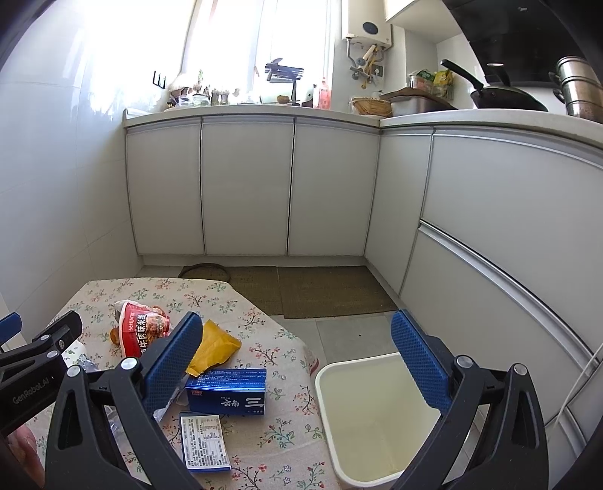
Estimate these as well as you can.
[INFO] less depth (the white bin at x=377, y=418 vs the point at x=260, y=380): the point at x=260, y=380
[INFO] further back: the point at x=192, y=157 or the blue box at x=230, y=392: the point at x=192, y=157
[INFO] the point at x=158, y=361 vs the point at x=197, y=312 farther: the point at x=197, y=312
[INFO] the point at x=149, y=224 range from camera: 38.2 inches
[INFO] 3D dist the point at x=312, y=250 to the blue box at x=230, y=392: 36.7 inches
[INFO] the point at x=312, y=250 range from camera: 45.0 inches
